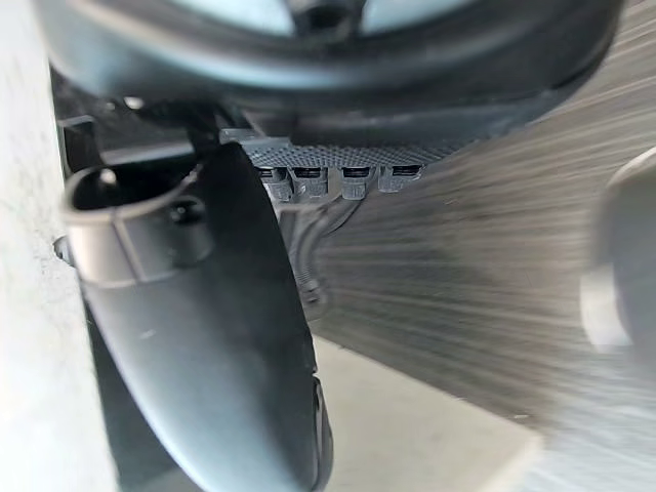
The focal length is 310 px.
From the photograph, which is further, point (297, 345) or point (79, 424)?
point (79, 424)

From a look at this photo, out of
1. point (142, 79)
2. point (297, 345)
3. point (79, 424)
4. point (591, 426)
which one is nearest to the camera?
point (142, 79)

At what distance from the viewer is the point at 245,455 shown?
2.53 inches

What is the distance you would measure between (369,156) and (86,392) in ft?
0.980

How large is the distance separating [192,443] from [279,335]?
2.6 cm

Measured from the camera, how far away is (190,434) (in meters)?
0.060

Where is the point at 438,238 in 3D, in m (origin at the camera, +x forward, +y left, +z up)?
(0.796, -0.272, 0.037)

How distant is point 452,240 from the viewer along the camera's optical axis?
76.1cm

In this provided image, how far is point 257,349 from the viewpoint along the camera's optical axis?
6.1 cm

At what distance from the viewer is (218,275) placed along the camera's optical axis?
5.6cm

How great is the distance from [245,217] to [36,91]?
0.250 m

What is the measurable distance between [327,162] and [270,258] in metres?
0.035

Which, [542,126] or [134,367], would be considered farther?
[542,126]

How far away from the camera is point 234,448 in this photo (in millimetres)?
63

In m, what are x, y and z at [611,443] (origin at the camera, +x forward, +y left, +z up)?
(0.536, -0.494, -0.336)

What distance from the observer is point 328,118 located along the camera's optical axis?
2.21 inches

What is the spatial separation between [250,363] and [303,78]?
0.168 ft

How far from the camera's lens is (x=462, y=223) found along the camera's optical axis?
0.731m

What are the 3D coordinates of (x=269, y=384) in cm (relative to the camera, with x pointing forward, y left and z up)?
(6.3, 1.3, -2.7)

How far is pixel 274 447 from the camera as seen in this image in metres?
0.066

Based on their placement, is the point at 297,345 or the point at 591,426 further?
the point at 591,426

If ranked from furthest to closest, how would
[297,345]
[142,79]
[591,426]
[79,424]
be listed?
1. [591,426]
2. [79,424]
3. [297,345]
4. [142,79]

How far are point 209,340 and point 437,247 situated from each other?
31.61 inches
